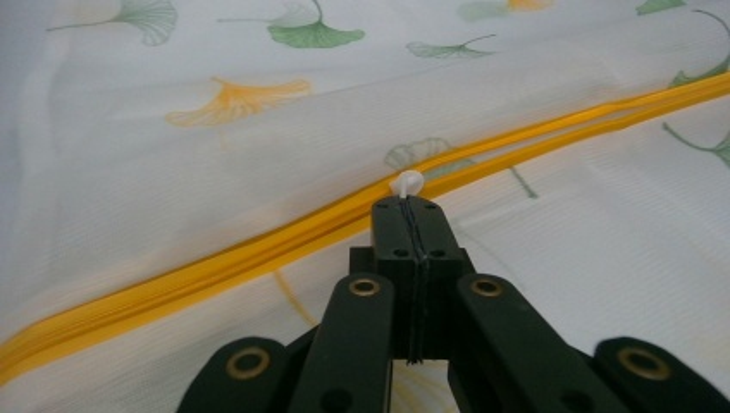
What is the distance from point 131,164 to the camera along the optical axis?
139mm

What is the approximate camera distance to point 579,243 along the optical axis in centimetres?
13.5

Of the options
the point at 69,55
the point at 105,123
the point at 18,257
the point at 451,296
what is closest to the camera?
the point at 451,296

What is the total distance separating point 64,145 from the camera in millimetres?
142

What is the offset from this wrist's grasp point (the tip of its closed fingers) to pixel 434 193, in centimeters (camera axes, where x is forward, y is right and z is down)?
(2.3, 1.6, -1.2)

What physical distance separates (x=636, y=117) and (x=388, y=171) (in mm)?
142

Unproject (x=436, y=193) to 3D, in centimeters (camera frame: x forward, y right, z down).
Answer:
(13.7, 2.6, -0.5)

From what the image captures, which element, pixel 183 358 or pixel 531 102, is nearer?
pixel 183 358

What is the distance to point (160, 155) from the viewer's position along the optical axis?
5.62 inches

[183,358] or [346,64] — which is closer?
[183,358]

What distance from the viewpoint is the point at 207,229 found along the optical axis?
0.358ft

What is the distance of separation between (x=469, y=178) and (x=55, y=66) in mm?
194

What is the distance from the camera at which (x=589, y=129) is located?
17.6cm

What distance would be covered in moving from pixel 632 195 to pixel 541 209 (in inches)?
1.68

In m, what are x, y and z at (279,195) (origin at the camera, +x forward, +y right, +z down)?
(0.121, -0.028, -0.004)

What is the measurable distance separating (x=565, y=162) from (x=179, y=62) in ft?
0.610

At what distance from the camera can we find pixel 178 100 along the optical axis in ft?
0.537

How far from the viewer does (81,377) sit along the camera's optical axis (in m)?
0.080

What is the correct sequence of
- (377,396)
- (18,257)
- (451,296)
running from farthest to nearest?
1. (18,257)
2. (451,296)
3. (377,396)

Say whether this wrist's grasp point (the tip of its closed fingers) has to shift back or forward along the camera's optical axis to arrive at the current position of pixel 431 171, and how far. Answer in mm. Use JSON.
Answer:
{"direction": "forward", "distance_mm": 28}

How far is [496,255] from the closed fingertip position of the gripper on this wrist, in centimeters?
4.0

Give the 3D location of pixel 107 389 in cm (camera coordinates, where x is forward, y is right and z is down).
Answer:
(8.0, -5.6, 4.0)

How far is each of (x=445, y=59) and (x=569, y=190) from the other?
0.101m

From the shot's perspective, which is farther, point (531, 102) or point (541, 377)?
point (531, 102)

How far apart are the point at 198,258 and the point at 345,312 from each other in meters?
0.055

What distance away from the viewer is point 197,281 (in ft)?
0.309

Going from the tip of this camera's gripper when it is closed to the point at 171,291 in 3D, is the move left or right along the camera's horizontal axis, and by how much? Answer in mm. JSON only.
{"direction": "left", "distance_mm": 57}
